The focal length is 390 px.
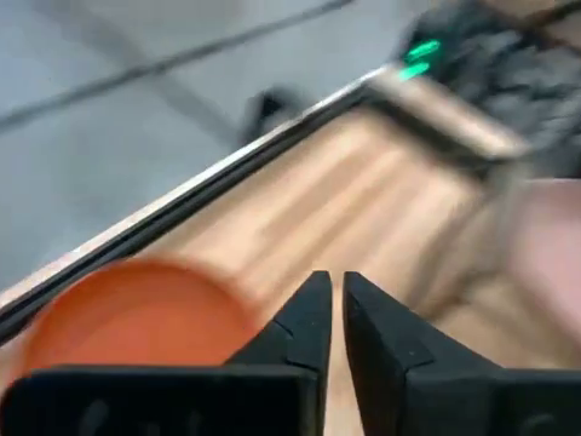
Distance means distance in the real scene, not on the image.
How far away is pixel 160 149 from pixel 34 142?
1.562ft

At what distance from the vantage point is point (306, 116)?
584 millimetres

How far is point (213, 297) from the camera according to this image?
38.5cm

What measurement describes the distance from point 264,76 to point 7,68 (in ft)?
3.957

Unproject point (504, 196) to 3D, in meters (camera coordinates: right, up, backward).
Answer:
(0.189, 0.019, -0.338)

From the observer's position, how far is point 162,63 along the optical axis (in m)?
2.090

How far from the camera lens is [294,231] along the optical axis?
1.544 ft

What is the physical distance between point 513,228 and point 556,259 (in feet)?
0.130

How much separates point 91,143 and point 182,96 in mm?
515

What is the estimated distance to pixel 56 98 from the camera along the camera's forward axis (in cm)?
176.7

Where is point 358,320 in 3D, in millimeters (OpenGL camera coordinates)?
(15, -22, -82)

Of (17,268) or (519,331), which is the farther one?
(17,268)

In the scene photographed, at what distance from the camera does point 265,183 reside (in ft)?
1.668

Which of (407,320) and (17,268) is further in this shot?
(17,268)

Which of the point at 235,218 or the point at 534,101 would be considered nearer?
the point at 235,218

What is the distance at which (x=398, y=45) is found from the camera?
2.763 metres

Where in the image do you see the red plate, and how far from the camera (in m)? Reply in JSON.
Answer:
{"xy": [133, 317], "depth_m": 0.366}

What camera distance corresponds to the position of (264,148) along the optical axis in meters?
0.530
